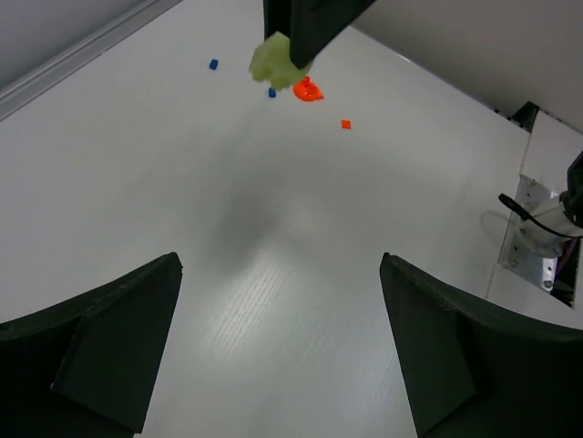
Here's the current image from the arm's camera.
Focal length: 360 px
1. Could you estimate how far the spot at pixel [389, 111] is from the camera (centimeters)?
64.2 centimeters
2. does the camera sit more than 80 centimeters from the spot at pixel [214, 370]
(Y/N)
N
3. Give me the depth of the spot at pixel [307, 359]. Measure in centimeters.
42.2 centimeters
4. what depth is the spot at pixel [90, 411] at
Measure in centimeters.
8.5 centimeters
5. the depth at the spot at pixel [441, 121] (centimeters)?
66.1 centimeters
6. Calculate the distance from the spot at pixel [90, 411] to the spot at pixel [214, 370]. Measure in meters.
0.336 meters
